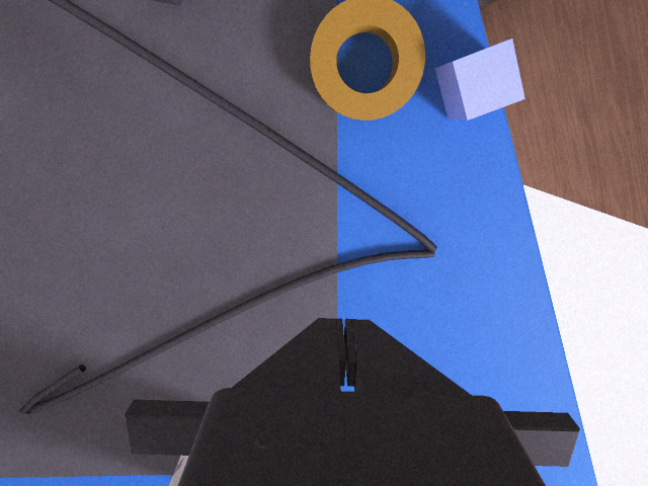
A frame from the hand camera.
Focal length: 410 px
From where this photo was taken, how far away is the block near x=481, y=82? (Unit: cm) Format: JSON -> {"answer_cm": 20.3}
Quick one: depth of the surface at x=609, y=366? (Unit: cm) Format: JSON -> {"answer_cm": 131.9}
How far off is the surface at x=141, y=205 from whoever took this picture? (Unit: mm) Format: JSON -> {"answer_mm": 252}
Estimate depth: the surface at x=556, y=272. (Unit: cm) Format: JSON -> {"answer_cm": 122.1}
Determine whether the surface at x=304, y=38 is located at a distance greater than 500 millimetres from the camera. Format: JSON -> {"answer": false}
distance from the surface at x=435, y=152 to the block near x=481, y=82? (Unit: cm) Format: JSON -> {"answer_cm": 5.0}
